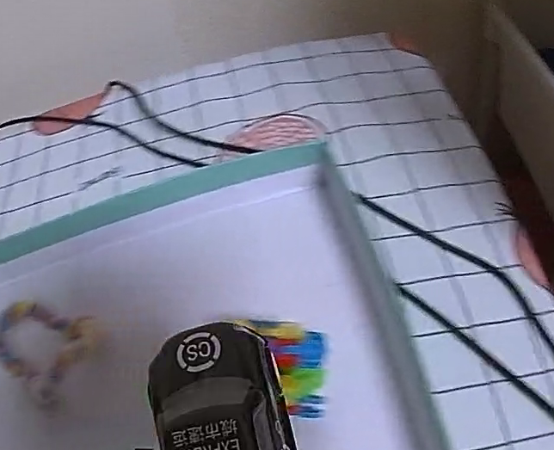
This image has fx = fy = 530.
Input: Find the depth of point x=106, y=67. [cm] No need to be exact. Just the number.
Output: 44
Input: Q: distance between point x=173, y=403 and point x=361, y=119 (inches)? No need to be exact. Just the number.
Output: 10
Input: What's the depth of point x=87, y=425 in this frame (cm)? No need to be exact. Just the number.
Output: 23
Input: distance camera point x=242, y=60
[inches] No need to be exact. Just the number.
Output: 16
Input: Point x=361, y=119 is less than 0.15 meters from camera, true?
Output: No.
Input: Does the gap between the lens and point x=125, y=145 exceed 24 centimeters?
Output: Yes.
